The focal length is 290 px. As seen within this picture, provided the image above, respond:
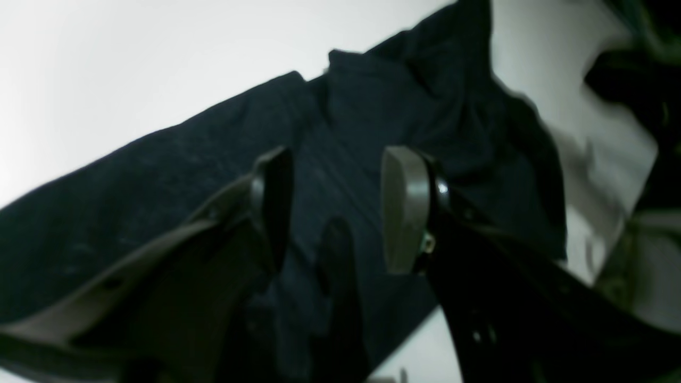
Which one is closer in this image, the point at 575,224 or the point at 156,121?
the point at 156,121

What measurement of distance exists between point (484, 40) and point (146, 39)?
1.085 ft

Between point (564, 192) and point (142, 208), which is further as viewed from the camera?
point (564, 192)

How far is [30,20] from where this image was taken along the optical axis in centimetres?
16.6

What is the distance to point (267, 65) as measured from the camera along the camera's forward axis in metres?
0.216

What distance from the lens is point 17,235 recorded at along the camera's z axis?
13.9 cm

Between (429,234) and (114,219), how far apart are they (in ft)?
0.558

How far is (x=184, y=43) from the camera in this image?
0.646ft

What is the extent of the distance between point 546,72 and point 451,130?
20.7 cm

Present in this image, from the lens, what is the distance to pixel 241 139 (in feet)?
0.640

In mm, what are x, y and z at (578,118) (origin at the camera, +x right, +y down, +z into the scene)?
(289, -94, 357)

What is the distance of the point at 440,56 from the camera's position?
0.940ft

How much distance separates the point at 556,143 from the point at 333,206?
28.3 cm

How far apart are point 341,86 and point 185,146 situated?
0.125 metres

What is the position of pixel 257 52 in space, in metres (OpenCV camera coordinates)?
(-0.066, -0.106, 0.215)

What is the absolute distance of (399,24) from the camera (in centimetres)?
28.3

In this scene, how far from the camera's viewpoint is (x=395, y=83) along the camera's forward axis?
25.6cm

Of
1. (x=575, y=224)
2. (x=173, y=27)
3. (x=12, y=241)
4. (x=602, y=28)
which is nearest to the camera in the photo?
(x=12, y=241)

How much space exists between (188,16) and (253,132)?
0.316 feet

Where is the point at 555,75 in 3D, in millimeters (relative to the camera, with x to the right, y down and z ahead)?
(268, -153, 367)

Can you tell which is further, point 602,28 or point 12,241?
point 602,28

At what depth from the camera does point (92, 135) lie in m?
0.162

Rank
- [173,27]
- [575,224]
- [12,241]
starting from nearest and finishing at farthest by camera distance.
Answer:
[12,241] < [173,27] < [575,224]
